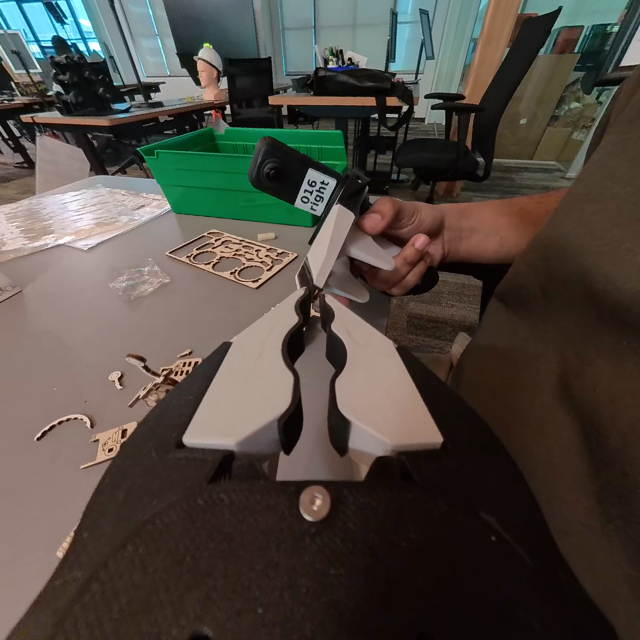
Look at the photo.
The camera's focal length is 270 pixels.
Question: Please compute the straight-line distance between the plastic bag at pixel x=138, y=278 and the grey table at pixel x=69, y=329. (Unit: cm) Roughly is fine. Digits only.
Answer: 9

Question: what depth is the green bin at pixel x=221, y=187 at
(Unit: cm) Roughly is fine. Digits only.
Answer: 42

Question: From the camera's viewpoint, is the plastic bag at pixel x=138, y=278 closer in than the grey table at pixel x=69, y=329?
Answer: No

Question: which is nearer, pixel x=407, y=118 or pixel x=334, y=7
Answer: pixel x=407, y=118

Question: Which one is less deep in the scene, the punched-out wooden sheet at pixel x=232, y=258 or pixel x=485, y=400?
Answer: pixel x=485, y=400

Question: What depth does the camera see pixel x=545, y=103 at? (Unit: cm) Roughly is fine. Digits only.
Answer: 300

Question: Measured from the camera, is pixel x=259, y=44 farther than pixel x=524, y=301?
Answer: Yes

